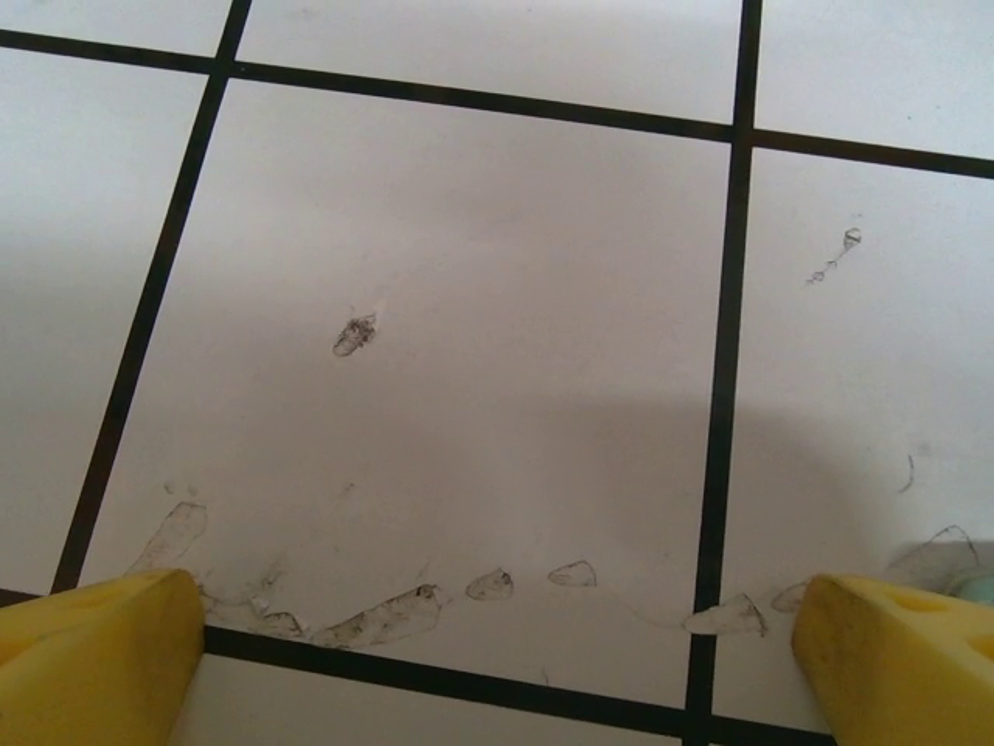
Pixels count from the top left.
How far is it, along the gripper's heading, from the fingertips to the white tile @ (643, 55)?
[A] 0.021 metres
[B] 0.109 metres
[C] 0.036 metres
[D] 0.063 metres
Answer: D
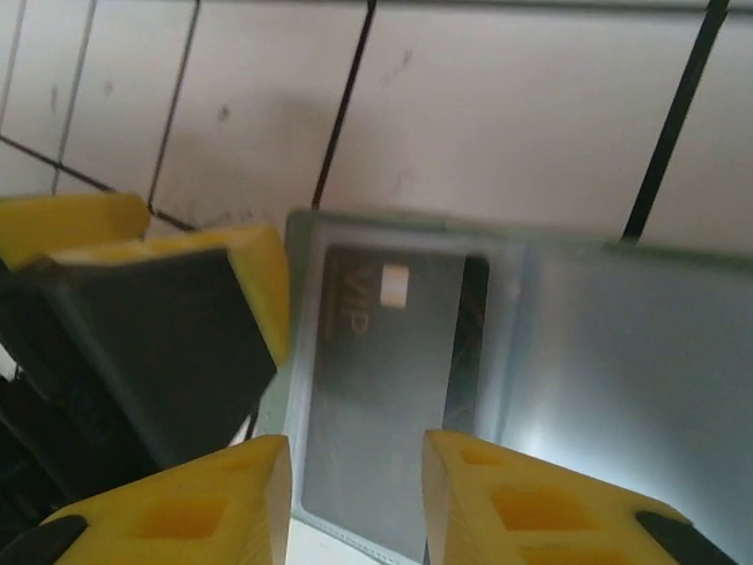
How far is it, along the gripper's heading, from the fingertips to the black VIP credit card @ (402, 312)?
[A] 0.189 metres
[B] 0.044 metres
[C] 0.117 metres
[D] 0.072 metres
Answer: D
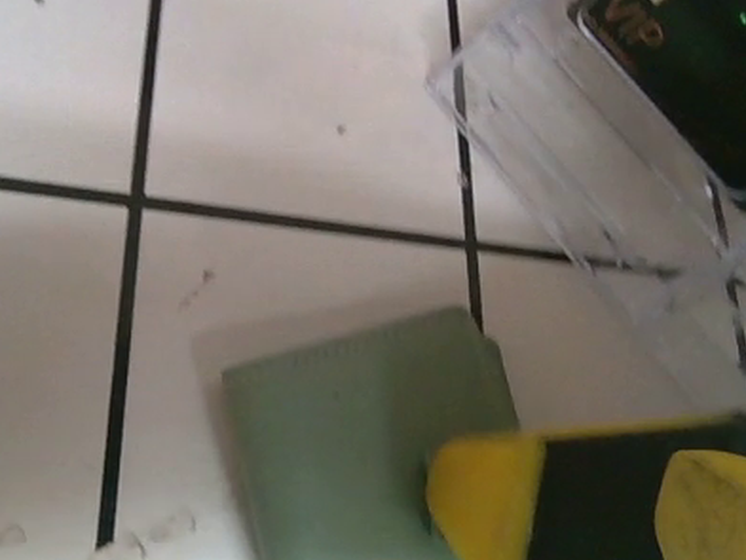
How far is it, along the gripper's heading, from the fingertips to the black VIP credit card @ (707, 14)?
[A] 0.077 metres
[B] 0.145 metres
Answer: B
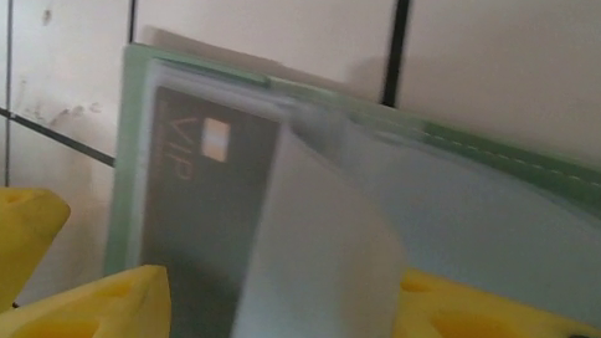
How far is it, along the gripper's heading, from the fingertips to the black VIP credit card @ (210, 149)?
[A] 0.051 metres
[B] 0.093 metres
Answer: A
